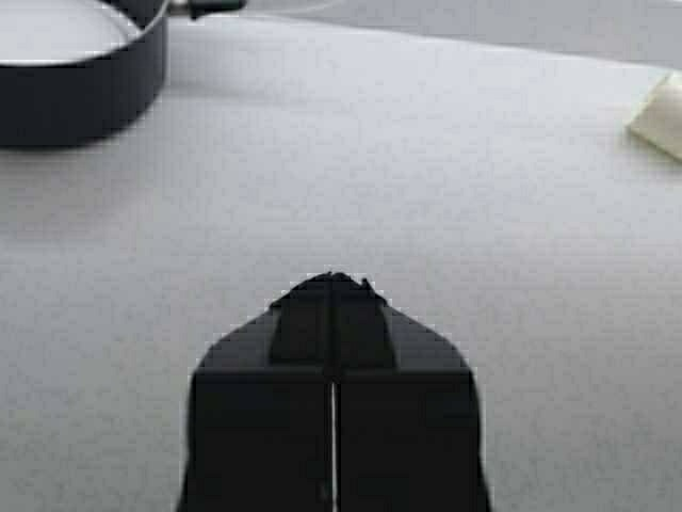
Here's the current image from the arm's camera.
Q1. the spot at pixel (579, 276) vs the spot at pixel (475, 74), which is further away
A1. the spot at pixel (475, 74)

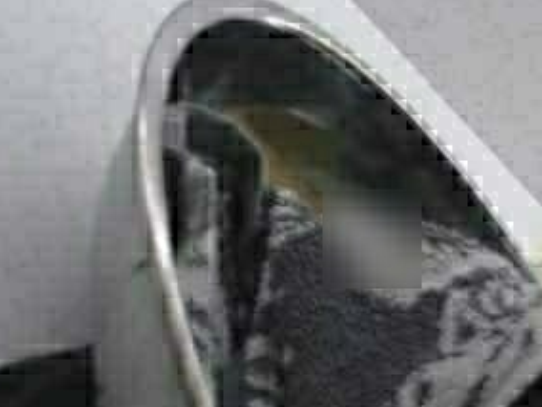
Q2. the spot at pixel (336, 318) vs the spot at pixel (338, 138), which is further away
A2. the spot at pixel (338, 138)

